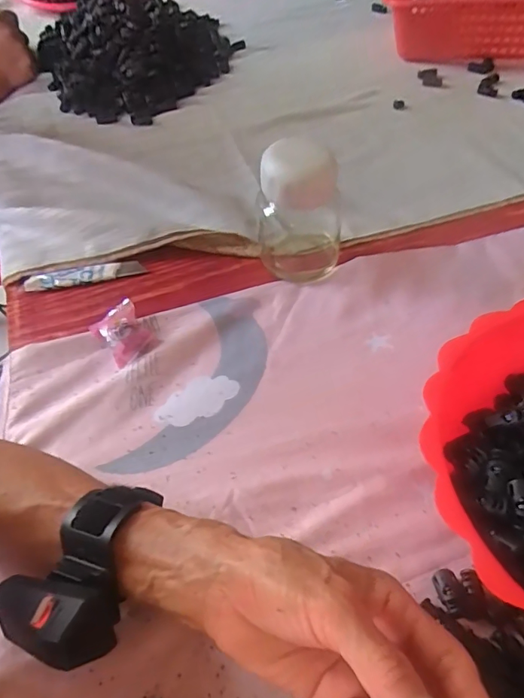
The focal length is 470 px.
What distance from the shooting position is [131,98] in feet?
2.247

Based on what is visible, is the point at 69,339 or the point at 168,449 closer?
the point at 168,449

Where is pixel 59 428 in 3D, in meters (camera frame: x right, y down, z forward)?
(-0.157, 0.064, 0.375)

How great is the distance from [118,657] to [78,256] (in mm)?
373

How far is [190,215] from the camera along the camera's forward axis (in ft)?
1.698

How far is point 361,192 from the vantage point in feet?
1.745

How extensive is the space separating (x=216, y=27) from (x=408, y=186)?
0.513 m

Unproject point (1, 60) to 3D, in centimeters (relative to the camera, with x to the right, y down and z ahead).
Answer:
(-36.0, -39.6, 74.2)

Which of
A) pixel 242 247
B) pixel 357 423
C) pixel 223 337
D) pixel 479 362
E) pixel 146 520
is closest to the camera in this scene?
pixel 146 520

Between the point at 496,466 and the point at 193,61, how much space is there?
0.684m

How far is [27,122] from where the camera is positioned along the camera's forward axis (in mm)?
687

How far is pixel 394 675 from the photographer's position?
0.554ft

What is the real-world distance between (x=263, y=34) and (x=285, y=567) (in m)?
0.854

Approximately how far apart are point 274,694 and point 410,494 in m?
0.149

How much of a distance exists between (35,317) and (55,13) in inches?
27.22

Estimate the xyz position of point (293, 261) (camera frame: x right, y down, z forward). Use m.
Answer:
(0.032, -0.082, 0.473)

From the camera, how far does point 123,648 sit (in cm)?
26.4

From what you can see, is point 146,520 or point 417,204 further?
point 417,204

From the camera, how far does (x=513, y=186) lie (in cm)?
53.0

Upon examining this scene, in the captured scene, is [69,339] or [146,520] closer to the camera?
[146,520]

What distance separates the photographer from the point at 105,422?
0.375 m

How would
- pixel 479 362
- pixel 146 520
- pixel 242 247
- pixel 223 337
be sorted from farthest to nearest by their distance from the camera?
pixel 242 247 → pixel 223 337 → pixel 479 362 → pixel 146 520

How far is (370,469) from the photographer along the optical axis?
32.4 centimetres
